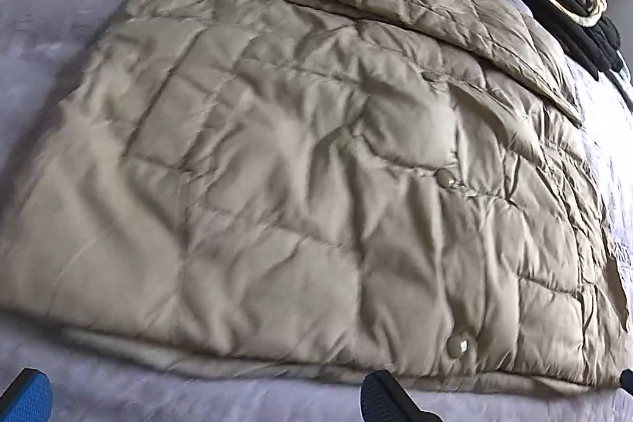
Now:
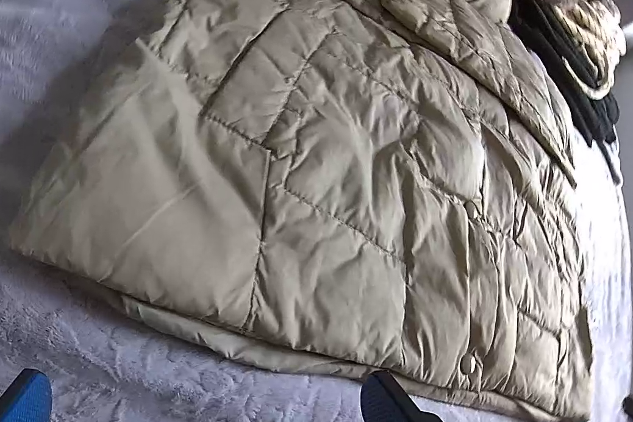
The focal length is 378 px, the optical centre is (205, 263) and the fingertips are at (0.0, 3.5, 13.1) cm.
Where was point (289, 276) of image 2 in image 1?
[212, 288]
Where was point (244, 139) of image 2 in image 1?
[163, 167]
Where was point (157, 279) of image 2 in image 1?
[85, 309]
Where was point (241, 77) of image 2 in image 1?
[160, 109]
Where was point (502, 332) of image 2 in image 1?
[495, 305]
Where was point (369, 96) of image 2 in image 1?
[301, 89]
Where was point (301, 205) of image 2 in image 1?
[219, 218]
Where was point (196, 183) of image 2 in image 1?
[115, 220]
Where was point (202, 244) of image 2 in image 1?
[122, 273]
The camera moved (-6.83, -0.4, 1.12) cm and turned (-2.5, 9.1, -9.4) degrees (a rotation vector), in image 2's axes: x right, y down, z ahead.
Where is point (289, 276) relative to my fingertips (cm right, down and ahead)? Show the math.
Same point in image 1: (212, 288)
Lens distortion: small
Corrected for the turn = (212, 288) rotated by (2.5, -9.1, 9.4) degrees = (149, 268)
Disparity in x = 149 - 289 = -140 px
Pixels from centre = 149 - 205 = -56 px
Depth = (focal length * move right - pixels from centre * move ahead) / disparity = (378 * (-6.83) - (-56) * 1.12) / (-140) = (-2581.74 - (-62.72)) / (-140) = -2519.02 / (-140) = 18.0 cm
Right of the camera = (x - centre x) * depth / focal length = (289 - 205) * 18.0 / 378 = 4.0 cm
Down from the camera = (y - centre y) * depth / focal length = (276 - 263) * 18.0 / 378 = 0.6 cm
From the fingertips = (right, down, depth) - fingertips = (4.0, 0.6, 18.0) - (0.0, 3.5, 13.1) = (4.0, -2.9, 4.9) cm
Between the fingers? no
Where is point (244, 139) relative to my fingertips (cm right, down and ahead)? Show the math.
Same point in image 1: (163, 167)
Lens distortion: small
Corrected for the turn = (163, 167) rotated by (2.5, -9.1, 9.4) degrees = (118, 135)
Disparity in x = 118 - 244 = -126 px
Pixels from centre = 118 - 205 = -87 px
Depth = (focal length * move right - pixels from centre * move ahead) / disparity = (378 * (-6.83) - (-87) * 1.12) / (-126) = (-2581.74 - (-97.44)) / (-126) = -2484.3 / (-126) = 19.7 cm
Right of the camera ~ 2.1 cm
Down from the camera ~ -6.8 cm
From the fingertips = (right, down, depth) - fingertips = (2.1, -6.8, 19.7) - (0.0, 3.5, 13.1) = (2.1, -10.3, 6.6) cm
Between the fingers? no
